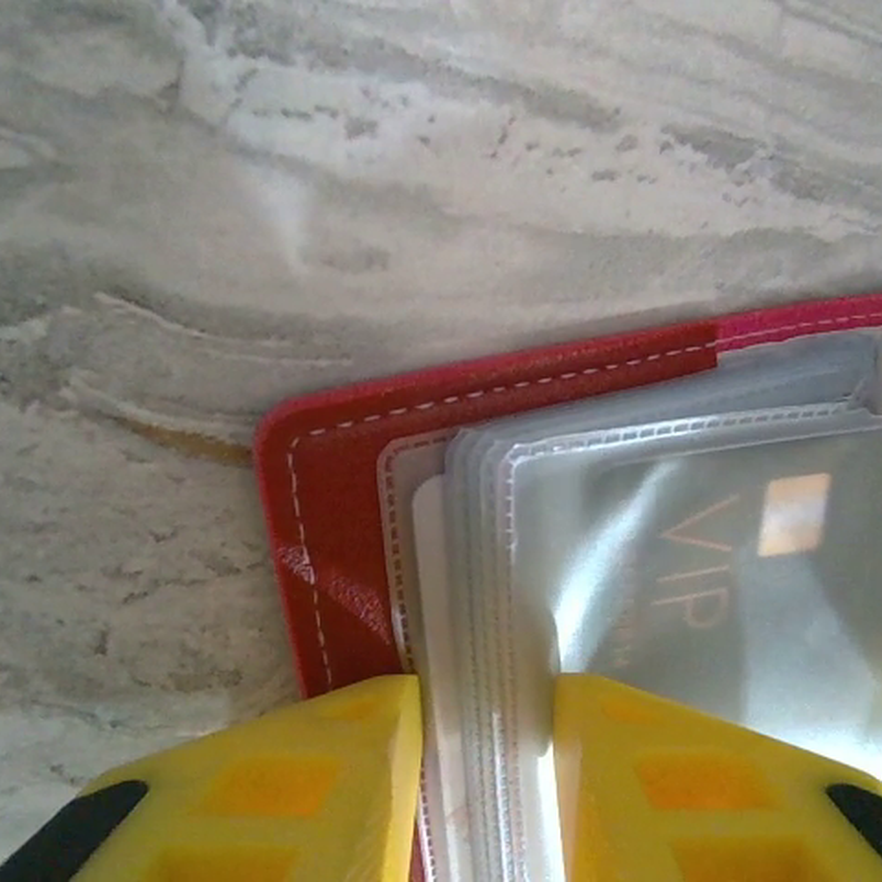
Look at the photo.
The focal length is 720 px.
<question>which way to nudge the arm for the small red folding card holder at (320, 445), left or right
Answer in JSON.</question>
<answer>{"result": "left"}</answer>
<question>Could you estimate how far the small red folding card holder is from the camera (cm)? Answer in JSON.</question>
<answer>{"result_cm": 7.6}</answer>
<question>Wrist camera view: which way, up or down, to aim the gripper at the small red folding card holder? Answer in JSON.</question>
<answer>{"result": "up"}</answer>
